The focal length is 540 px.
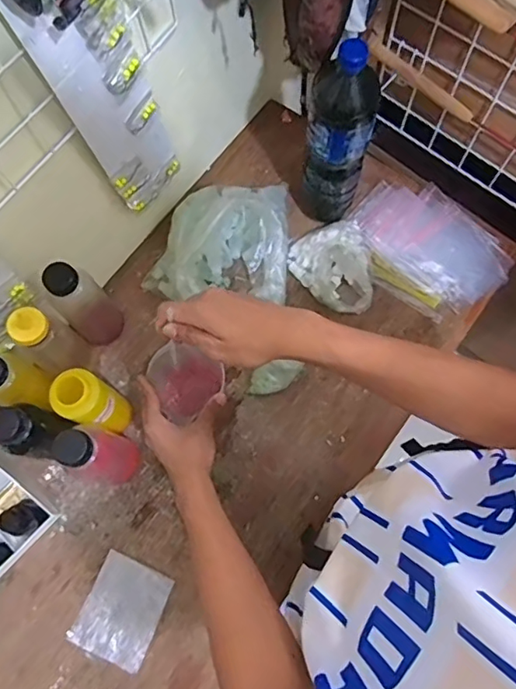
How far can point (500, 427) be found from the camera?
0.464m

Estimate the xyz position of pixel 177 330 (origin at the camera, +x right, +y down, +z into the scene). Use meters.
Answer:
(-0.080, -0.014, 0.534)

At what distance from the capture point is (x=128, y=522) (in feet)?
2.453

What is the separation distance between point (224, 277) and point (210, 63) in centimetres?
29.7

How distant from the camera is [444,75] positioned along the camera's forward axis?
0.755 m

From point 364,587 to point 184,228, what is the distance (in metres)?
0.578

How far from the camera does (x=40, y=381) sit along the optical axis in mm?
696

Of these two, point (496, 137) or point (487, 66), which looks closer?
point (487, 66)

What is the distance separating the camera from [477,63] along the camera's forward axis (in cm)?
70.8

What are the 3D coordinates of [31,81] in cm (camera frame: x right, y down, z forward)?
(-21.6, -25.1, 51.1)

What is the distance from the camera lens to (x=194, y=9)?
0.641 meters

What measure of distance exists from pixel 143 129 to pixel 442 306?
49.3 cm

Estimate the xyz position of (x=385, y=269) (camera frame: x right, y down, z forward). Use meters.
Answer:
(0.197, -0.116, 0.826)

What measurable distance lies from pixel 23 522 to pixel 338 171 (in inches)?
24.66

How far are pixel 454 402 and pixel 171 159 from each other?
1.680ft

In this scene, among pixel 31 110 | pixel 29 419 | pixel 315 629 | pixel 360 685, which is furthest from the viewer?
pixel 29 419

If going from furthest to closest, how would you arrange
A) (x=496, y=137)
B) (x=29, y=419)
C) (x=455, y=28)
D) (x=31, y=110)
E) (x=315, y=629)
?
(x=496, y=137)
(x=455, y=28)
(x=29, y=419)
(x=31, y=110)
(x=315, y=629)

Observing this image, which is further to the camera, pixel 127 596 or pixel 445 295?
pixel 445 295

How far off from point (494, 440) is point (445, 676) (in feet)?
0.807

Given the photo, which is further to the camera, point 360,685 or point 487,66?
point 487,66

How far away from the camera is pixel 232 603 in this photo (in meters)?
0.461

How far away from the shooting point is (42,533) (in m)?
0.735

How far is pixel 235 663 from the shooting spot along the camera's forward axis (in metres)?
0.419
